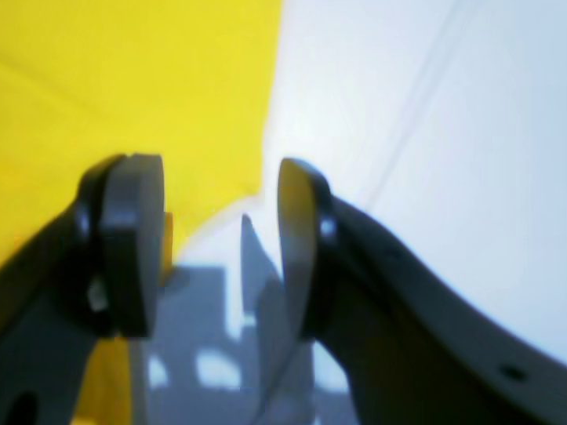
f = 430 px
Is pixel (212,318) nearer than 10 cm to the camera or not? (yes/no)
no
Is the gap between the camera and pixel (62,132) smaller than 9 cm? (yes/no)
no
What distance separates pixel (558,17) from the camera?
21.7 cm
How far away does pixel (154,366) sit from the point where this was shot?
19.2 cm
Could you check if pixel (187,183) is closer to the camera than 10 cm? (yes/no)
no
What's the range from the camera to pixel (239,302)?
19.7 cm
